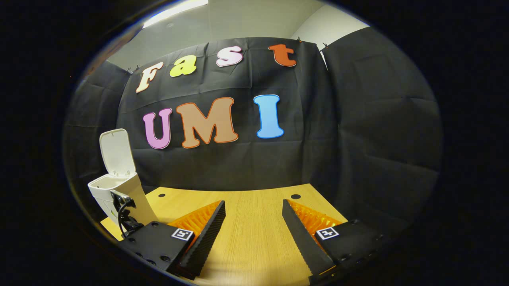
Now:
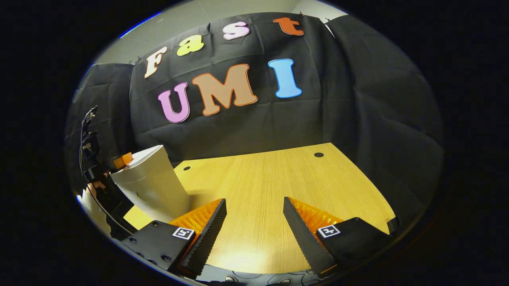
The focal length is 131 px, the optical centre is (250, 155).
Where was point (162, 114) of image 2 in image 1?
[144, 137]
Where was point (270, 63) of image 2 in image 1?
[256, 99]
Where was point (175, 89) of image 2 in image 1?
[159, 113]
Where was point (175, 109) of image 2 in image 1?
[157, 134]
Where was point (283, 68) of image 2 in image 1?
[267, 106]
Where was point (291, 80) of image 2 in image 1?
[274, 119]
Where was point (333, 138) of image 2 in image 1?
[312, 180]
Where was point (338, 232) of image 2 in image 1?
on the gripper
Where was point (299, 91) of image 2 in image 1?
[281, 132]
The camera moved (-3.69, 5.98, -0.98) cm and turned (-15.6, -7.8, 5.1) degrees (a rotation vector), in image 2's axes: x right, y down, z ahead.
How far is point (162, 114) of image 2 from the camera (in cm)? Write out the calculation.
Same point in image 1: (144, 137)
Lens distortion: too large to triangulate
Estimated depth ≈ 78.0 cm
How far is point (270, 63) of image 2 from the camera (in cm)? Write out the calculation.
Same point in image 1: (256, 99)
Lens distortion: too large to triangulate
Estimated depth ≈ 60.2 cm
